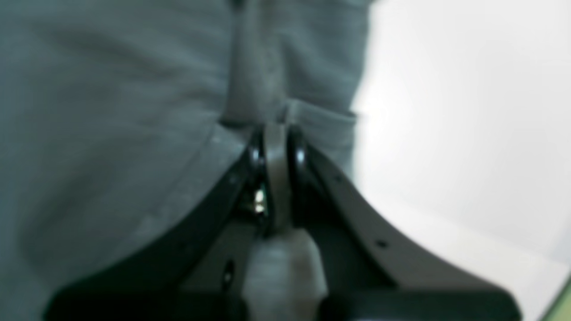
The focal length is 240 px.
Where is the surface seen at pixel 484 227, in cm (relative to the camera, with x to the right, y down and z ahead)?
(16.5, 5.5, 20.1)

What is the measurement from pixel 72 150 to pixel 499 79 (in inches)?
10.70

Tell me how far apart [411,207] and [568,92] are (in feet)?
0.58

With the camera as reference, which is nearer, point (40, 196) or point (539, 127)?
point (40, 196)

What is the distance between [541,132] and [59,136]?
335 mm

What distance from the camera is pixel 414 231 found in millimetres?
177

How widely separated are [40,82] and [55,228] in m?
0.07

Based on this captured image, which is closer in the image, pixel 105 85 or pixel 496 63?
pixel 105 85

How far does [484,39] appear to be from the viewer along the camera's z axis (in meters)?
0.16

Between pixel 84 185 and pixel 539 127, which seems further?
pixel 539 127

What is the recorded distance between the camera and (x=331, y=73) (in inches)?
5.37

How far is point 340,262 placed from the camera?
70mm

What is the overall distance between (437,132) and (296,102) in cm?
10.4

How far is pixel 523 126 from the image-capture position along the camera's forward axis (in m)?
0.19

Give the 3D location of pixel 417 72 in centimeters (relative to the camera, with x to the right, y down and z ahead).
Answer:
(8.2, -5.6, 15.3)

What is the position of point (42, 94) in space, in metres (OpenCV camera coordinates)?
(-0.116, -0.032, 0.114)

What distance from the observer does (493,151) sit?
18.8 cm

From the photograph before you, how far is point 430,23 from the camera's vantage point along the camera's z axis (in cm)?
15.0

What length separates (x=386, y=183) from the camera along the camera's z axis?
16.2 cm

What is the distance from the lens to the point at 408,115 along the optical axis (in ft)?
0.52

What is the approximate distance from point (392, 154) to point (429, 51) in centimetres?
6.8
